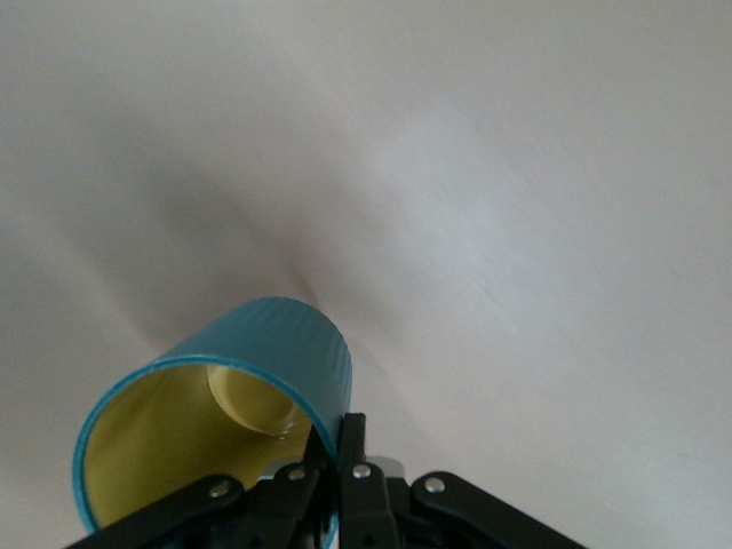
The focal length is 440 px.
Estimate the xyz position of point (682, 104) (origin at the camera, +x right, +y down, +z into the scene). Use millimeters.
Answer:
(172, -94, 241)

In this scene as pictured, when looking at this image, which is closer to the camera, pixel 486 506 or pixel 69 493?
pixel 486 506

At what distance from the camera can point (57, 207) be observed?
24.9 cm

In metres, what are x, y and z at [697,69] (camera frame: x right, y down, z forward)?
(0.178, -0.112, 0.238)

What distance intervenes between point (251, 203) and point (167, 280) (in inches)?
2.66

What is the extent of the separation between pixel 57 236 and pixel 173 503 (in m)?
0.213

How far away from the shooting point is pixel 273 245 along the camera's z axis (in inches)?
9.97

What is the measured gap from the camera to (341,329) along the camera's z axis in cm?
26.2

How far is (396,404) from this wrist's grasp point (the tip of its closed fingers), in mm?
112

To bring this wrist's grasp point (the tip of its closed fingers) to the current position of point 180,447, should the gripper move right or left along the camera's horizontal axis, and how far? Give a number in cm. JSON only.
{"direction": "left", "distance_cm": 6.8}

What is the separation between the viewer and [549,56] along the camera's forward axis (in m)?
0.236

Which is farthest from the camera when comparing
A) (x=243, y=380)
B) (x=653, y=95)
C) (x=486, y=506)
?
(x=653, y=95)

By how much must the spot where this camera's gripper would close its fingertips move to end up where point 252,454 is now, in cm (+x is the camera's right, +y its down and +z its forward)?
(-4.4, 2.5, 4.5)

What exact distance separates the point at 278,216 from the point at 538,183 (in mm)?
147

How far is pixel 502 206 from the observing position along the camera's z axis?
25.0 centimetres

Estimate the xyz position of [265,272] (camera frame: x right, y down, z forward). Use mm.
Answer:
(-59, -2, 256)

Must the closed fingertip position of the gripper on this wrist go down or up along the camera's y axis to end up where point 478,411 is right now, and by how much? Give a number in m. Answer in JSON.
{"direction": "down", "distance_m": 0.023}

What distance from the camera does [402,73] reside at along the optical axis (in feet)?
0.779

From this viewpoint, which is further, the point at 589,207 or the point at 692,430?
the point at 692,430

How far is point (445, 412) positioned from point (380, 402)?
41 mm

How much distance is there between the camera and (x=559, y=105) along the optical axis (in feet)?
0.790

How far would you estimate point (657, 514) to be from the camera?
0.284m

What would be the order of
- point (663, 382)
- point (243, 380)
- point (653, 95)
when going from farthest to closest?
point (663, 382) → point (653, 95) → point (243, 380)

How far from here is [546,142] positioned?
0.801 feet

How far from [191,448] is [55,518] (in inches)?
6.96

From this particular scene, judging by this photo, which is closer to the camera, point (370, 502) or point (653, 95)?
point (370, 502)

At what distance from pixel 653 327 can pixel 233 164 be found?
26.3 cm
